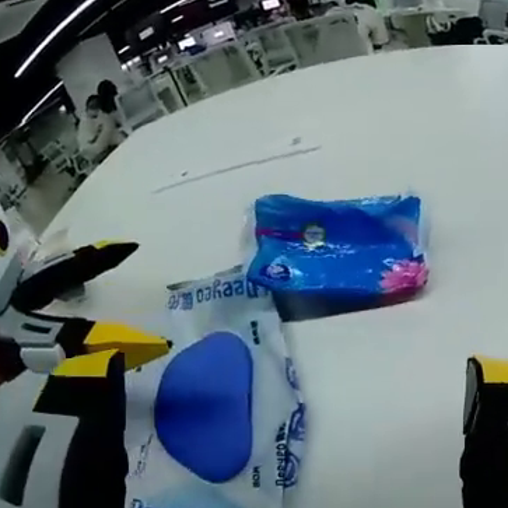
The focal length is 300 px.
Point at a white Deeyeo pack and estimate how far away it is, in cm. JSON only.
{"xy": [207, 427], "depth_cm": 15.5}
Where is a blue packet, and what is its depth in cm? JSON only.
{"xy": [339, 252], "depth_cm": 22.4}
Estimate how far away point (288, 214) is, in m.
0.222
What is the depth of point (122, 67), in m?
4.514
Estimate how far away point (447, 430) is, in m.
0.123
